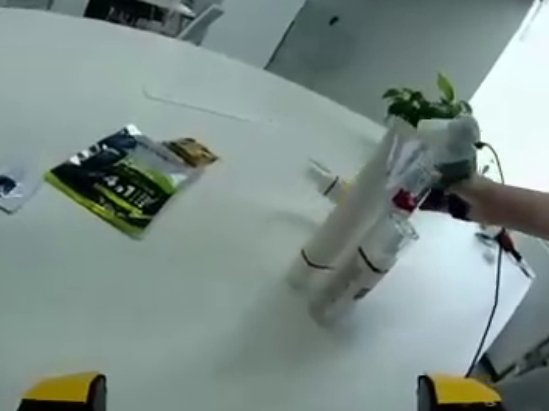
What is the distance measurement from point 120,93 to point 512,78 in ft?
8.960

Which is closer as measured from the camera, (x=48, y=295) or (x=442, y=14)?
(x=48, y=295)

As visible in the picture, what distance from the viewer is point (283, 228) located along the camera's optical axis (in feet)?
1.291

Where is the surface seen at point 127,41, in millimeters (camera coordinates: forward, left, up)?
(739, 385, 449)

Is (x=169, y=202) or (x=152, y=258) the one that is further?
(x=169, y=202)

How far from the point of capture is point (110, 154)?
328 millimetres

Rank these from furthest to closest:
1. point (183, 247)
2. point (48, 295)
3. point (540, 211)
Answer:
point (540, 211) > point (183, 247) > point (48, 295)

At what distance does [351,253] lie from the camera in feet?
0.920

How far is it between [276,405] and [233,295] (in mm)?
102

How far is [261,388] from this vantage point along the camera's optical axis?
0.212 metres

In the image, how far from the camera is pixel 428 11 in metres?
2.432

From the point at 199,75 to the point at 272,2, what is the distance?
2462mm

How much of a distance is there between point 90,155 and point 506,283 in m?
1.085

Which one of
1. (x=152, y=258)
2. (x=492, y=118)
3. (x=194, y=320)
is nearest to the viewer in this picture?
(x=194, y=320)

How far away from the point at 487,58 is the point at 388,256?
9.085ft

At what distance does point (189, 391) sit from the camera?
18.4 centimetres

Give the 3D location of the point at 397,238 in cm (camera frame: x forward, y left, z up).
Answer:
(25.0, -9.9, -2.5)

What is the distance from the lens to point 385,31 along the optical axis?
2.770 metres

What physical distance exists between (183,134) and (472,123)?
385 mm

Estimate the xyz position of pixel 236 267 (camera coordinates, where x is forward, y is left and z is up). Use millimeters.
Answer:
(301, 35, -58)

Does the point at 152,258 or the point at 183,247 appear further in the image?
the point at 183,247

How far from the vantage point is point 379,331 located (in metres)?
0.332

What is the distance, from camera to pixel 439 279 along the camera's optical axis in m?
0.530
